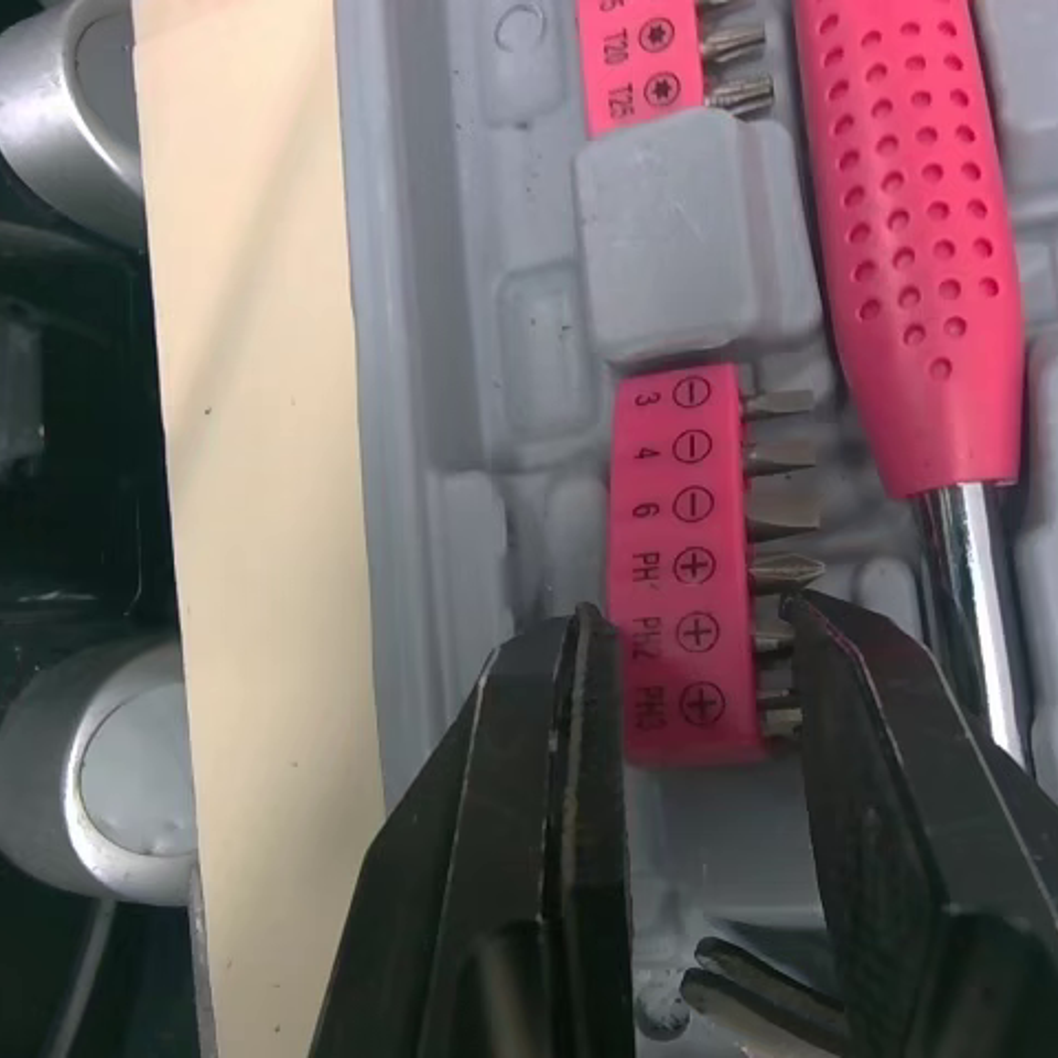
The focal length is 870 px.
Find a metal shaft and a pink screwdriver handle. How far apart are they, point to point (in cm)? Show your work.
Metal shaft: pixel (968, 560), depth ≈ 9.9 cm
Pink screwdriver handle: pixel (909, 186), depth ≈ 9.9 cm
Difference across the image ≈ 4.4 cm
Depth difference = 9.9 - 9.9 = 0.0 cm
Distance = √(difference across the image² + depth difference²) = √(4.4² + 0.0²) = 4.4 cm
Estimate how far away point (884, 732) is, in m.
0.068
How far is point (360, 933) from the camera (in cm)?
5.6
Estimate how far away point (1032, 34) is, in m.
0.105
